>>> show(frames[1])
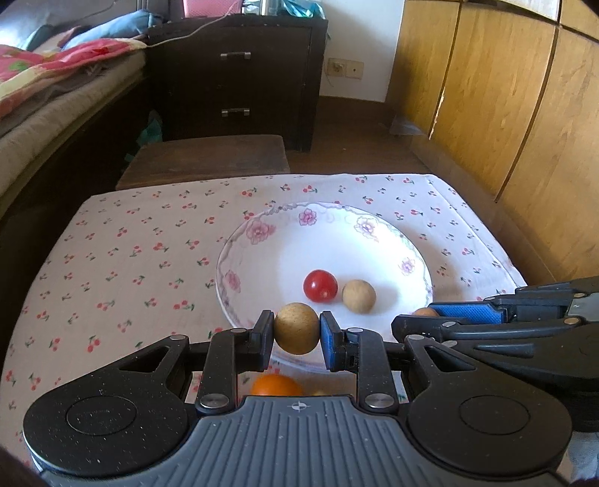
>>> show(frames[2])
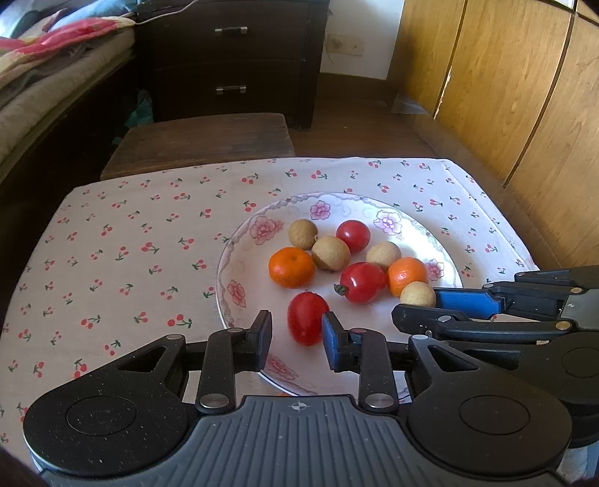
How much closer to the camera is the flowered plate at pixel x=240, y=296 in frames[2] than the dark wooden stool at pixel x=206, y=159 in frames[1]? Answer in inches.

8.9 inches.

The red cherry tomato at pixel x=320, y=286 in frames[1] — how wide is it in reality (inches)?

Around 1.2 inches.

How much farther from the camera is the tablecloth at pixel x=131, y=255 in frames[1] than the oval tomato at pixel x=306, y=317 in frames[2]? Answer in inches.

3.8 inches.

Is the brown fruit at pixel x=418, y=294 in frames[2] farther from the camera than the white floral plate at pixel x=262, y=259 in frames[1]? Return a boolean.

False

